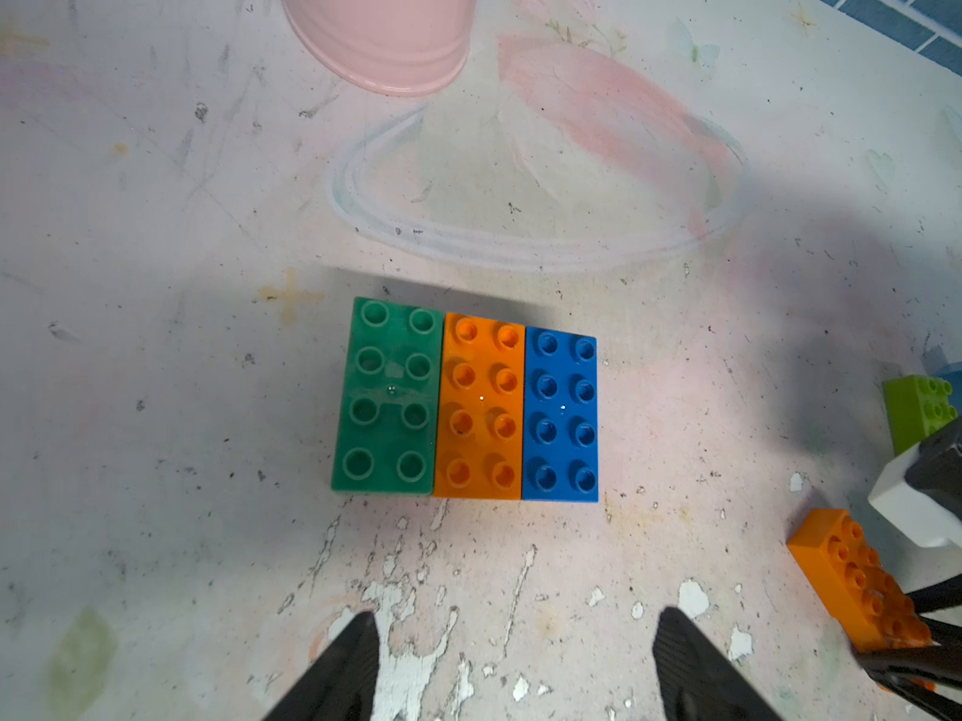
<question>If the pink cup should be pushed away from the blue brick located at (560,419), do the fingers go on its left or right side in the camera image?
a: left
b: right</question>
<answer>b</answer>
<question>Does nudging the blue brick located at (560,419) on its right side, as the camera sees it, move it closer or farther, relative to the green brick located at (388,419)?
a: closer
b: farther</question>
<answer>a</answer>
